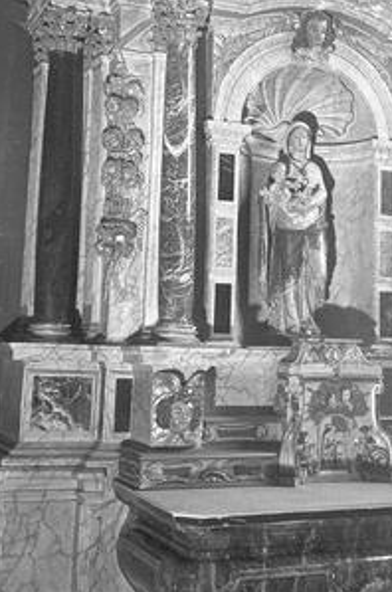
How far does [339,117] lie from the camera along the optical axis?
6264 millimetres

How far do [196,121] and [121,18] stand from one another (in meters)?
0.72

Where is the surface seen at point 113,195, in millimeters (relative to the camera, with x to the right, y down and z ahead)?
(-452, -559, 5521)

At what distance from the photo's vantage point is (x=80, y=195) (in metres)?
5.68

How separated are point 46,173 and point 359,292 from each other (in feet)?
6.67

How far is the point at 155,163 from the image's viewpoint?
5551 millimetres

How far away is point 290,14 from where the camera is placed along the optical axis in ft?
19.1

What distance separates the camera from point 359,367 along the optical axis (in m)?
5.40

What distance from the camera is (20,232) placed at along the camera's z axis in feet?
19.7

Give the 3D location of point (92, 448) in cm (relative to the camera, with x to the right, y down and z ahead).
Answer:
(-54, 79, 536)

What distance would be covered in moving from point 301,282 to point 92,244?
1235mm

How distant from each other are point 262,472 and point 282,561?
30.3 inches

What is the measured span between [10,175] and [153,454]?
1.95 m

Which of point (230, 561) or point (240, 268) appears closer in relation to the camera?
point (230, 561)

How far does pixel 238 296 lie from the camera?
5.90 metres

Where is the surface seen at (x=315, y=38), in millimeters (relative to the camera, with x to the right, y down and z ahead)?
(702, -1515, 5738)

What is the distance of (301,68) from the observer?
6.02 m

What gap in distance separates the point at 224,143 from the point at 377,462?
1958mm

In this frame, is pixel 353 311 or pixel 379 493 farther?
pixel 353 311

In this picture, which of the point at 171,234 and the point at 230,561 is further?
the point at 171,234

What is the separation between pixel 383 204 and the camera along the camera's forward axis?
19.7 feet
